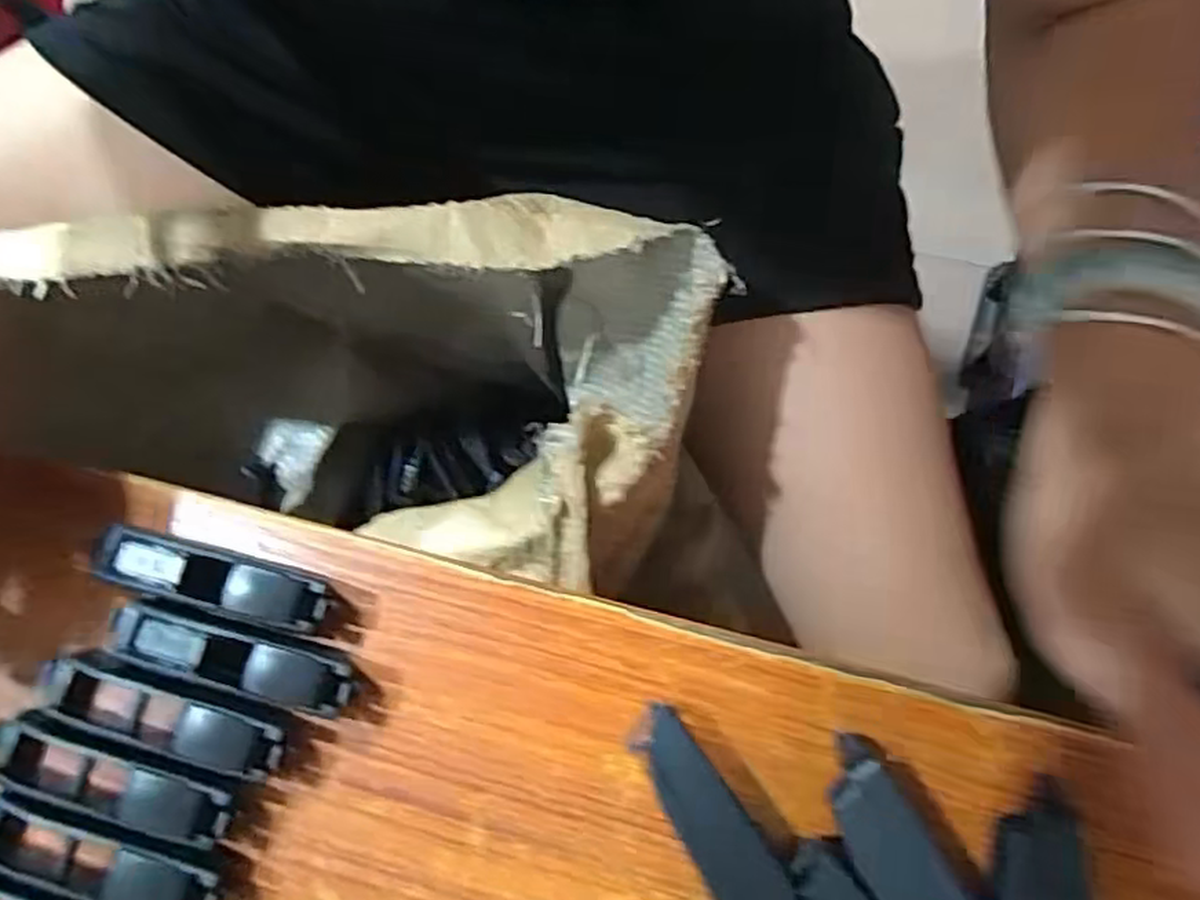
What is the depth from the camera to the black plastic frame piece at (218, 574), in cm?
22.0
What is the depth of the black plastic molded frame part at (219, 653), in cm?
21.5
